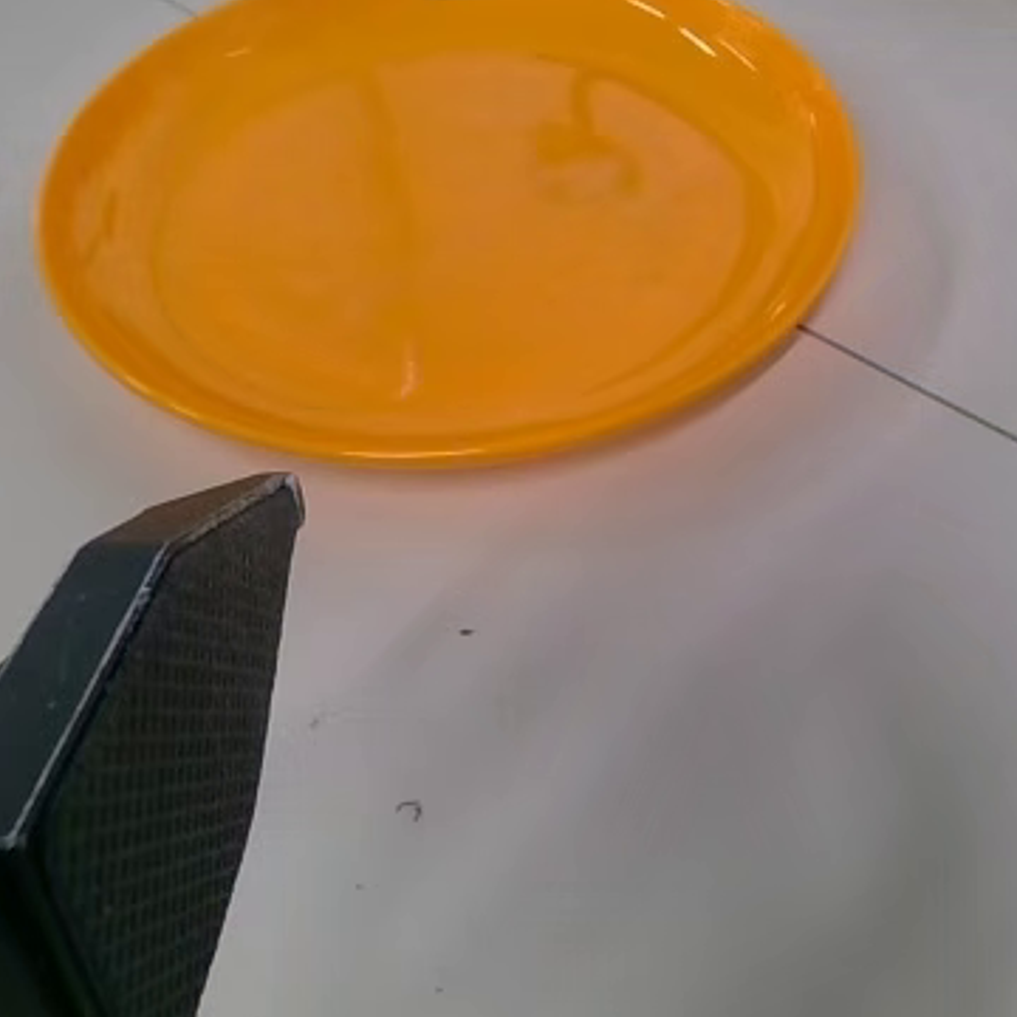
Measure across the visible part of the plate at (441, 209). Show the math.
True size: about 19.8 cm
Edges: (38, 209), (857, 209)
Apparent size = 857 - 38 = 819 px
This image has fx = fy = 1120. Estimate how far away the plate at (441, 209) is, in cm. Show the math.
Depth = focal length * true size / apparent size = 1120 * 19.8 / 819 = 27.1 cm
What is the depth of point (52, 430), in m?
0.250
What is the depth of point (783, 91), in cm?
29.5
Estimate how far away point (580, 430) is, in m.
0.226
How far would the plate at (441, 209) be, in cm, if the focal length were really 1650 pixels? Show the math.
Depth = focal length * true size / apparent size = 1650 * 19.8 / 819 = 39.9 cm
